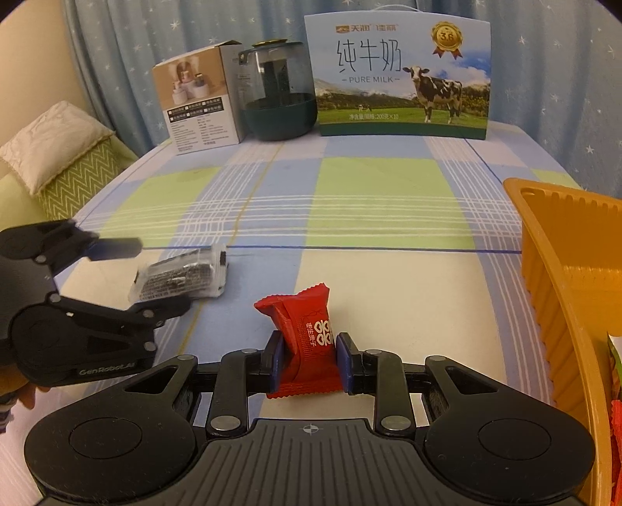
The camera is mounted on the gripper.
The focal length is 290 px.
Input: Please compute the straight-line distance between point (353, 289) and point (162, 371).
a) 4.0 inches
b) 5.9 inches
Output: b
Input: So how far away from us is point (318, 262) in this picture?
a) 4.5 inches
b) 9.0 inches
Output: b
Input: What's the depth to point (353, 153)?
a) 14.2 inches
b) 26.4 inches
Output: a
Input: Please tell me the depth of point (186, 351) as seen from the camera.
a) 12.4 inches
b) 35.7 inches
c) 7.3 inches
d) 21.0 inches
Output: c
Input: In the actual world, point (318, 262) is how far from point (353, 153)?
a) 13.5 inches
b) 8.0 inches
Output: b
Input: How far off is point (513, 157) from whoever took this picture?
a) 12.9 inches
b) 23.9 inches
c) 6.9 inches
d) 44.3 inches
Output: a
